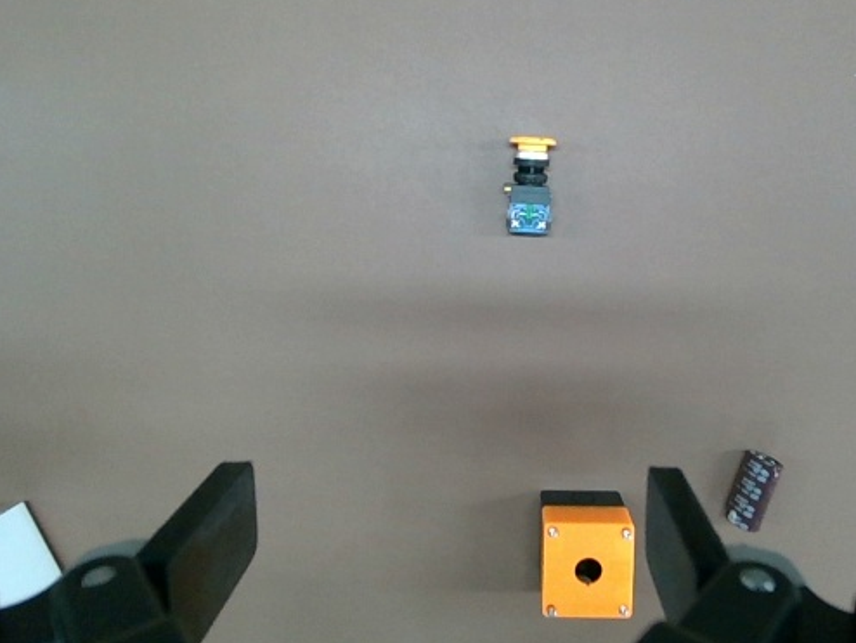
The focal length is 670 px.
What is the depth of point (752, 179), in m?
0.574
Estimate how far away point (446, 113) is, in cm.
57.2
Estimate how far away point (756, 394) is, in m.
0.584
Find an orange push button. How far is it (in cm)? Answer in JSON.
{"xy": [588, 539], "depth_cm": 53.0}
